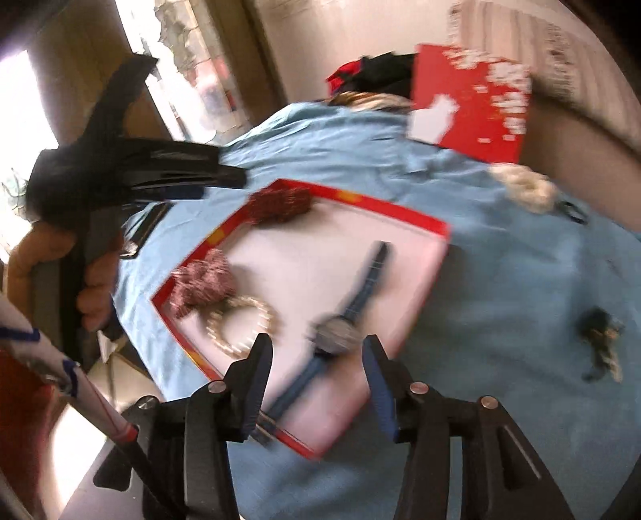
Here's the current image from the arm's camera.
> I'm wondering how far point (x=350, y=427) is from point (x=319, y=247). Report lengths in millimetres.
Around 183 millimetres.
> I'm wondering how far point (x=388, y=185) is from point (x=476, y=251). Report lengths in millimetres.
Around 162 millimetres.
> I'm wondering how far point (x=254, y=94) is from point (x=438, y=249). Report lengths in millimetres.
Around 1115 millimetres.
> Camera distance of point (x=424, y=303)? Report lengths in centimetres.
I'd estimate 20.7 centimetres.
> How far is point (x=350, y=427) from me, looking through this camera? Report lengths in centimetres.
Somewhere near 15.5 centimetres.
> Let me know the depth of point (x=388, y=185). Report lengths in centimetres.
Roughly 32.8 centimetres from the viewpoint.
